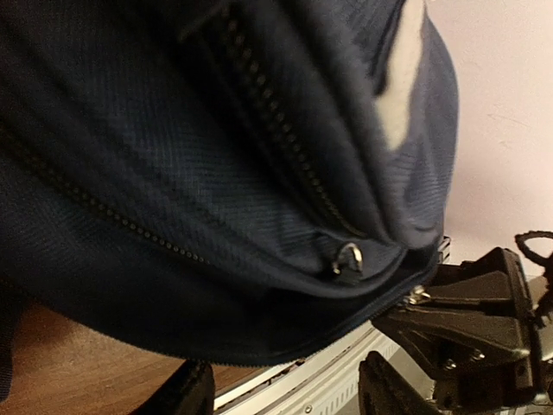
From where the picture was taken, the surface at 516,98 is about fifty-two centimetres away.
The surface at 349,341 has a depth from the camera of thirty-two centimetres.
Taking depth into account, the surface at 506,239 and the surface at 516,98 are thirty-five centimetres apart.
